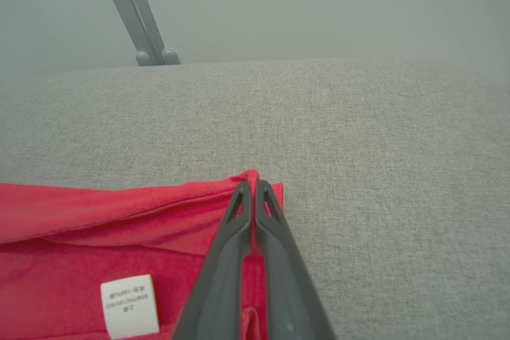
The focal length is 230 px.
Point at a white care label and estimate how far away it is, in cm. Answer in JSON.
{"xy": [127, 293], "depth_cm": 12.3}
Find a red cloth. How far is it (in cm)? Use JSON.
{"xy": [41, 241], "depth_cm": 15.6}
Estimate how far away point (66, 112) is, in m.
0.25
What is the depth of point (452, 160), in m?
0.19
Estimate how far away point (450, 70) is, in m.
0.27
